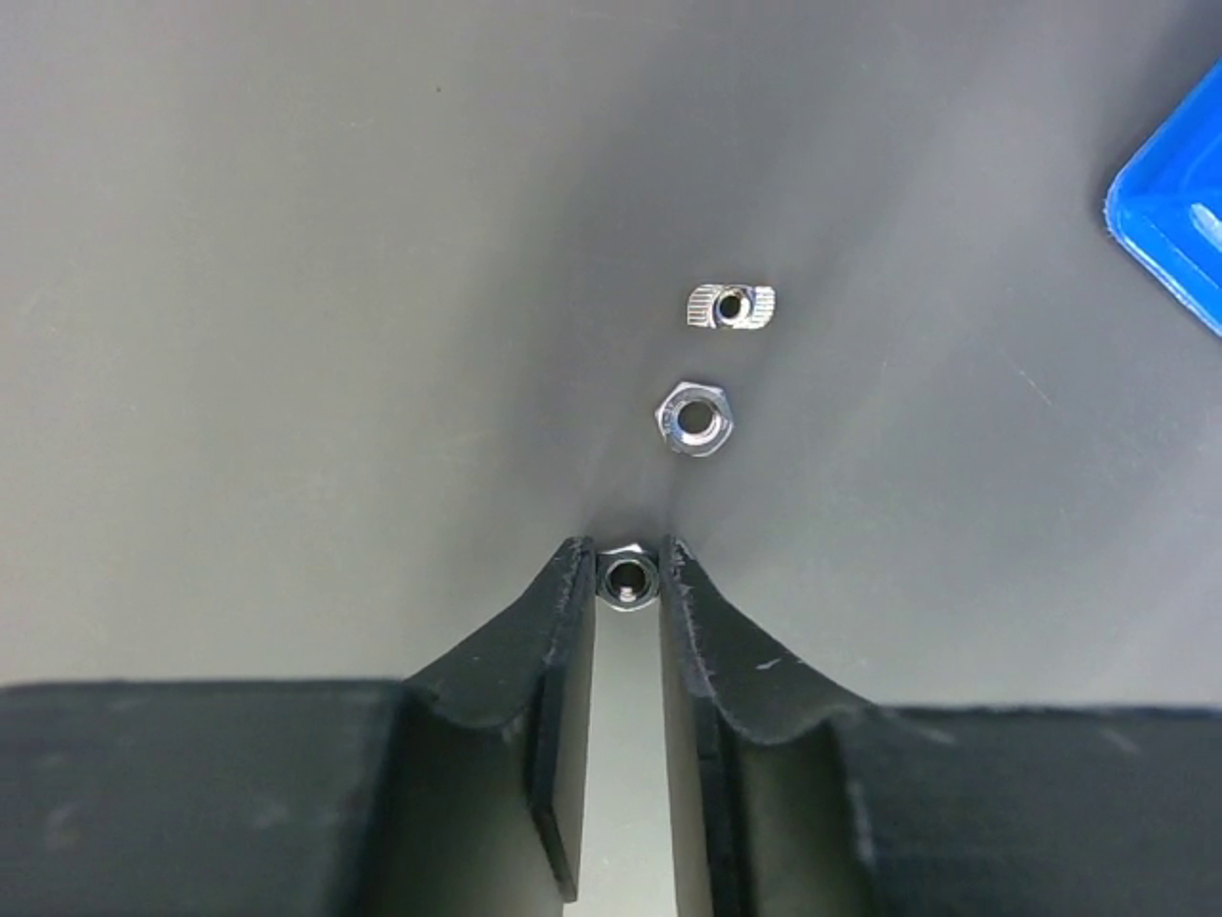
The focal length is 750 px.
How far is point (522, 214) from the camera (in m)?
0.134
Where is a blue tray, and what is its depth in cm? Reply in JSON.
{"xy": [1165, 199], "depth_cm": 11.9}
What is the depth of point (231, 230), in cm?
13.6
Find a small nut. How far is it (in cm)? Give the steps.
Pixel: (625, 568)
Edges: (628, 545), (628, 610)
Span in pixels = 610 - 545 = 65 px
True span ≈ 1.3 cm
Depth = focal length * true span / span in pixels = 750 * 1.3 / 65 = 15.0 cm
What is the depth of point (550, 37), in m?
0.127
